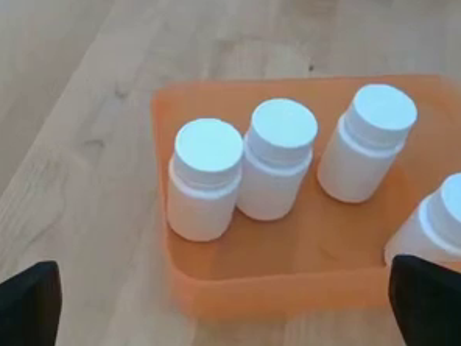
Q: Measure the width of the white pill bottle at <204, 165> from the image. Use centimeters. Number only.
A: 3.9
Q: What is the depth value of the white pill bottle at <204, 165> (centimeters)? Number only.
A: 25.1
